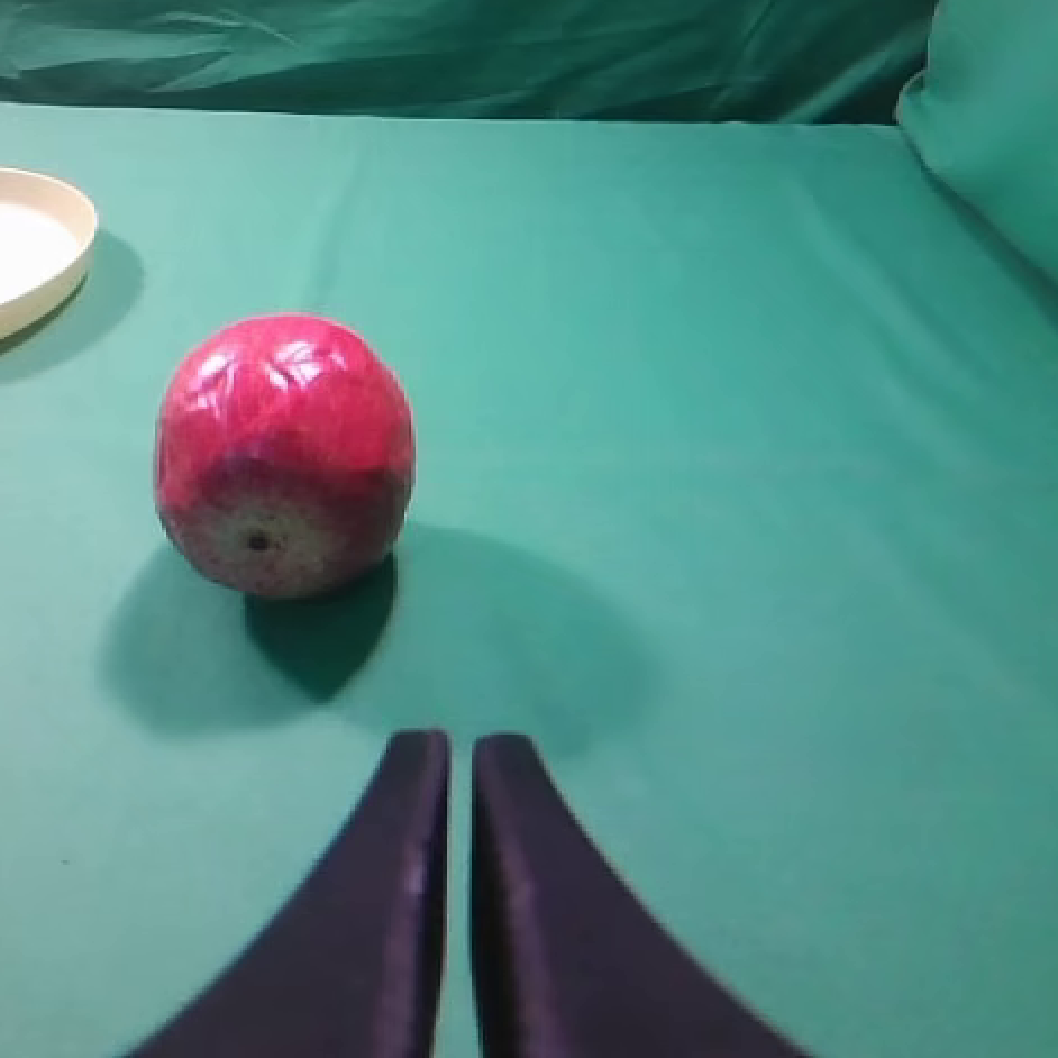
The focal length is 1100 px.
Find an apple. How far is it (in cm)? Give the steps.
Pixel: (286, 427)
Edges: (284, 315), (284, 596)
Apparent size = 596 - 315 = 281 px
Actual size ~ 8.0 cm
Depth = focal length * actual size / apparent size = 1100 * 8.0 / 281 = 31.3 cm
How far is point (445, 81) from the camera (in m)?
0.708
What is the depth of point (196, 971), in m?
0.249
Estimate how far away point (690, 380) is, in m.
0.441
